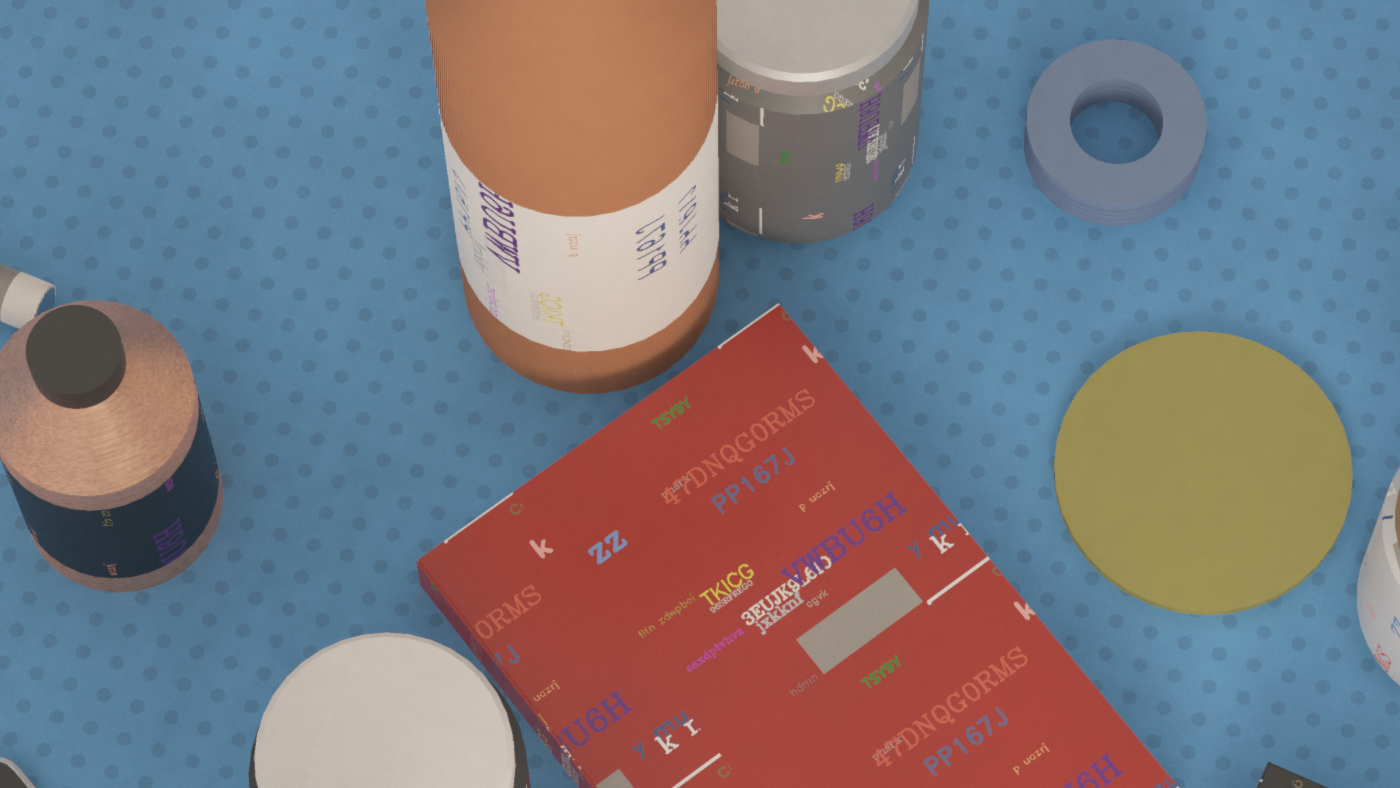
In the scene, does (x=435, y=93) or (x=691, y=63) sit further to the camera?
(x=435, y=93)

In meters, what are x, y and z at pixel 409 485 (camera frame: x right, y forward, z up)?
(-0.098, 1.704, -0.031)

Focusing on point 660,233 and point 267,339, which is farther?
point 267,339

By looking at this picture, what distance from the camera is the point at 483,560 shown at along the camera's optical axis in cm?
166.8

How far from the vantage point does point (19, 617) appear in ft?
5.54

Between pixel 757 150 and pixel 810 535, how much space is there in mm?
129

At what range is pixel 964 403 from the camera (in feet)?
5.62

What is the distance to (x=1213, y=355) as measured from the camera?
171.4 centimetres

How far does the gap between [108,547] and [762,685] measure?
0.716 ft

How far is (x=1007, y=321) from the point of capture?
1.72m

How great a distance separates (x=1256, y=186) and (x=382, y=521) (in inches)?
12.71

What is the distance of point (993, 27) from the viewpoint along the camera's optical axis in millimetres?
1763

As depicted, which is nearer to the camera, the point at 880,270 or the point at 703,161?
the point at 703,161

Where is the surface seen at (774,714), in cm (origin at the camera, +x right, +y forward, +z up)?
(2.4, 164.8, -10.5)

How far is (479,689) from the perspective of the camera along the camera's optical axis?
1554 mm

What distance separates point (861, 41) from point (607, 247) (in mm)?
106

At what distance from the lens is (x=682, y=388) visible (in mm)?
1689
